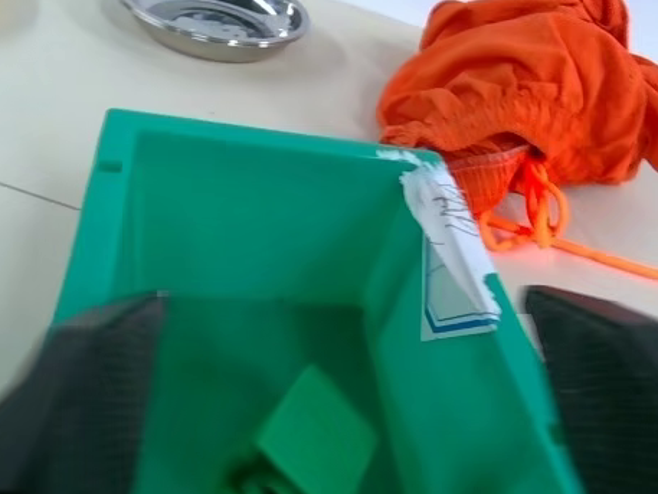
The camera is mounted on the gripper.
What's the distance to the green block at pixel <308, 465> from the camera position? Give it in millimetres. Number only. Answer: 168
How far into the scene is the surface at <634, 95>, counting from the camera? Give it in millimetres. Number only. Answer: 395
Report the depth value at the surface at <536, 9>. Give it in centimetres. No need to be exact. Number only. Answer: 42
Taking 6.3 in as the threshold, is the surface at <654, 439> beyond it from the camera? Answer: No.
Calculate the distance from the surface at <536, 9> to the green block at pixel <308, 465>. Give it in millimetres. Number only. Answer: 378
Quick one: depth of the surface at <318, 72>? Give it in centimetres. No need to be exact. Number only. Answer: 48
